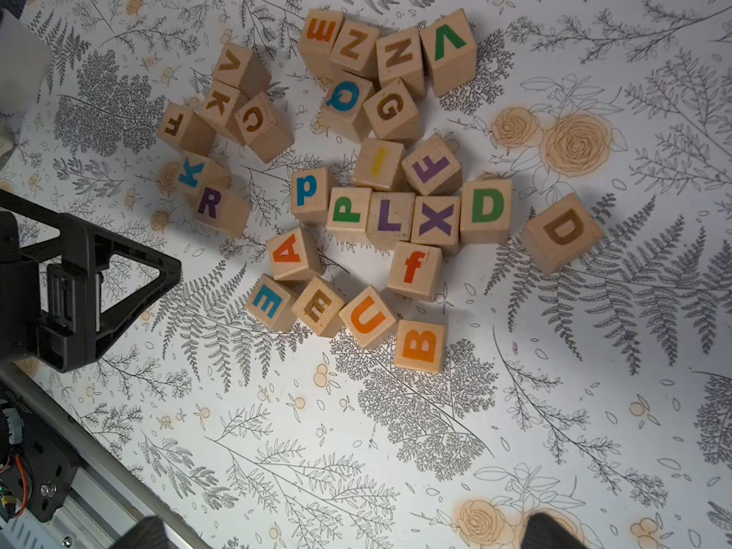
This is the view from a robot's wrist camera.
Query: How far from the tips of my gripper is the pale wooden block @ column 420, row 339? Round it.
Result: 15 centimetres
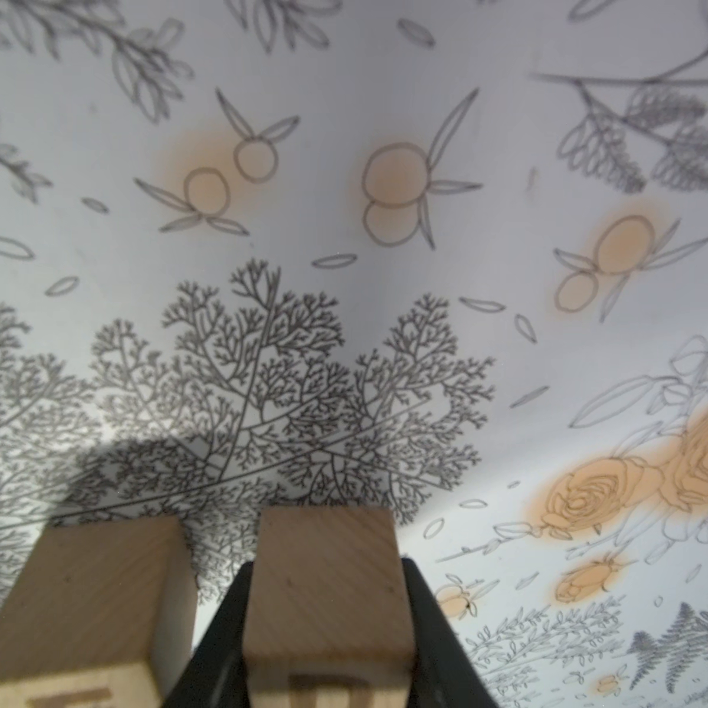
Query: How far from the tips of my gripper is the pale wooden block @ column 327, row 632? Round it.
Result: 3 centimetres
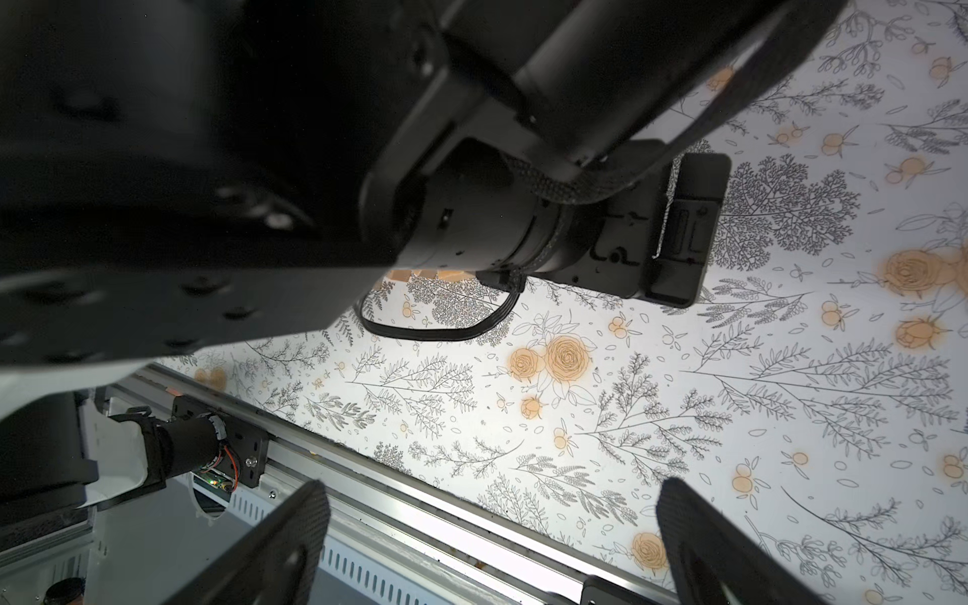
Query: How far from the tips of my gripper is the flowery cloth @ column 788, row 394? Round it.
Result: 27 centimetres
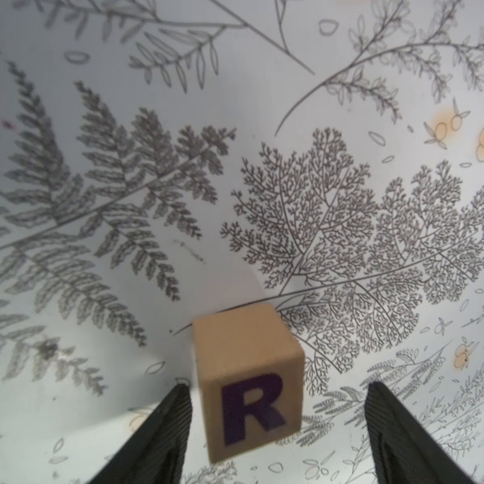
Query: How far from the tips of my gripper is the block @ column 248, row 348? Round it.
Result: 3 centimetres
